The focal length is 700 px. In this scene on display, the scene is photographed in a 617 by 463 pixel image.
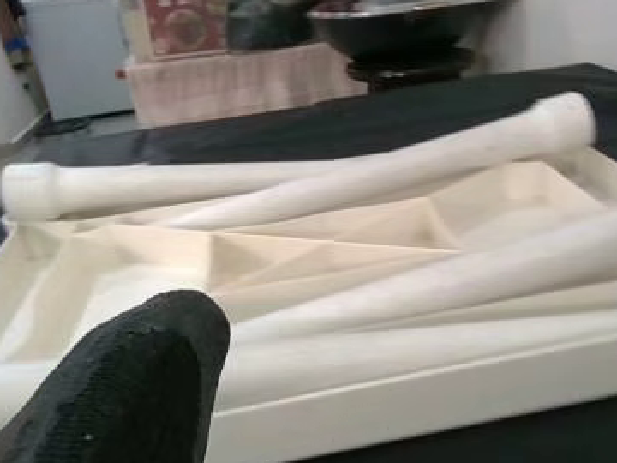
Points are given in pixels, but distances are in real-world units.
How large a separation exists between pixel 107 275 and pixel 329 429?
28.2cm

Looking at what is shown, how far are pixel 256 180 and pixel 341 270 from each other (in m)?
0.152

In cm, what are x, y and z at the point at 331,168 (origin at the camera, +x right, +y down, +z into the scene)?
(2.1, -5.3, 59.2)

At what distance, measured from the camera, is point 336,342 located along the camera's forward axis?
1.120 ft

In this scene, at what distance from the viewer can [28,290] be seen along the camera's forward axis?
0.519 metres

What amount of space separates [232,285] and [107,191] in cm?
18.7

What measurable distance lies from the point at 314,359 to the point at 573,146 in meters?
0.328

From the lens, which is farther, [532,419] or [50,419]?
[532,419]

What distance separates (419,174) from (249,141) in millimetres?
347

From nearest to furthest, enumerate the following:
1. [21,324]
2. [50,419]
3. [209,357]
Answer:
[50,419]
[209,357]
[21,324]

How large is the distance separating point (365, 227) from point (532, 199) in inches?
5.60

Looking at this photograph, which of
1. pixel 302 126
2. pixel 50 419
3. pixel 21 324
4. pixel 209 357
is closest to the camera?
pixel 50 419

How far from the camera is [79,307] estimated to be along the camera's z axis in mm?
496

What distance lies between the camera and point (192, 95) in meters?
1.561

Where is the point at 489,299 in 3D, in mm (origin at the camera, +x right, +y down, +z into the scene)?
(95, 36, 356)

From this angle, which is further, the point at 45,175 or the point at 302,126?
the point at 302,126

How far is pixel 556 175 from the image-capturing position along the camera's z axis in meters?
0.540

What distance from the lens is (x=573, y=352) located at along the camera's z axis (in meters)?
0.313

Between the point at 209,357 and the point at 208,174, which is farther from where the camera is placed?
the point at 208,174

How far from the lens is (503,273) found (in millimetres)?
359

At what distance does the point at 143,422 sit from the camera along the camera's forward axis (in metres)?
0.077

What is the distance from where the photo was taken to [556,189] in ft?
1.771

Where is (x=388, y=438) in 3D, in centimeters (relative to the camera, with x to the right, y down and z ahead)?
(3.7, 9.5, 31.7)
